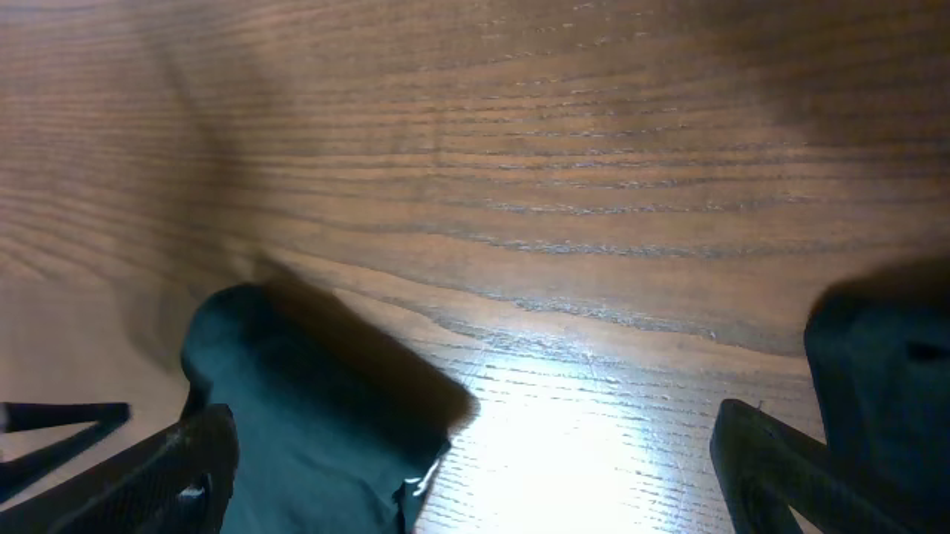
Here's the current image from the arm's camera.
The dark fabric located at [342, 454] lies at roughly two hundred thirty-seven millimetres from the camera.
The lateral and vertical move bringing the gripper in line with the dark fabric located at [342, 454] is sixty-four millimetres to the left and one hundred thirteen millimetres down.
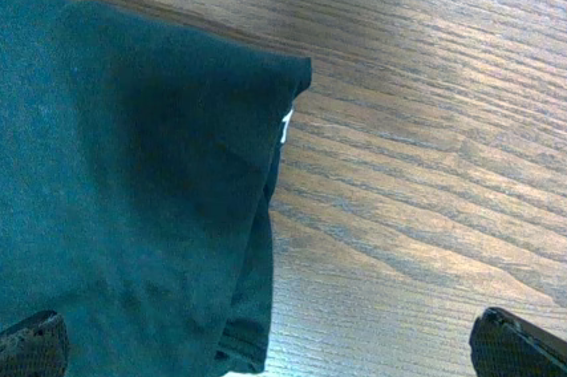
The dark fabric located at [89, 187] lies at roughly one hundred seventy-nine millimetres from the camera.
